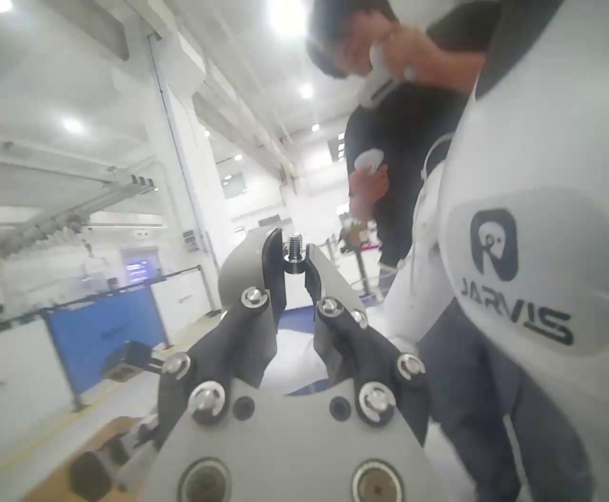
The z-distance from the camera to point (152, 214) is 17 ft.
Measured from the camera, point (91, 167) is 14 ft away.
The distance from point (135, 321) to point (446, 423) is 12 ft.
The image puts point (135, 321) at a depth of 10 ft.
